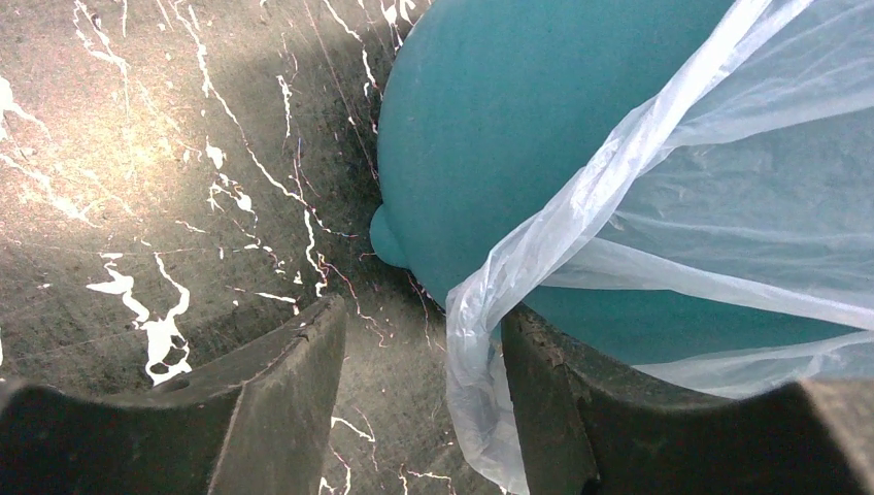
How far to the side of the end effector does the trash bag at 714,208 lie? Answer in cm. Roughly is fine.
7 to the right

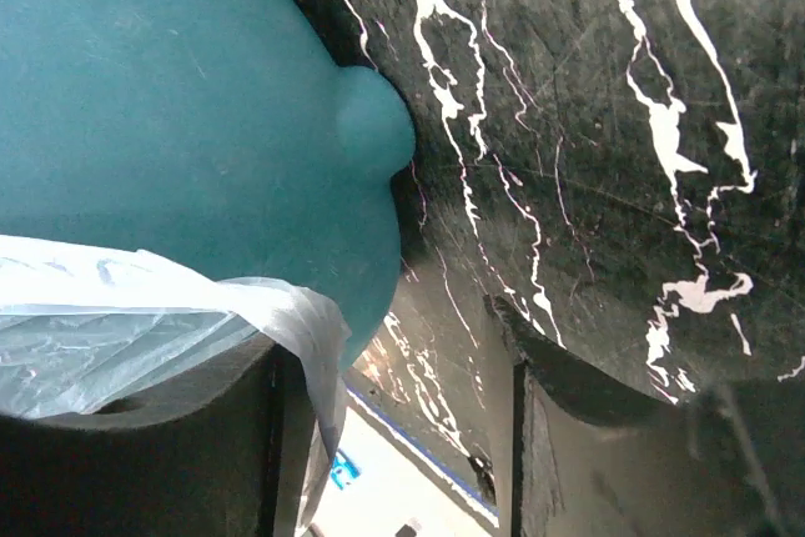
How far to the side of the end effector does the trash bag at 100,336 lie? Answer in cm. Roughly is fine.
7 to the left

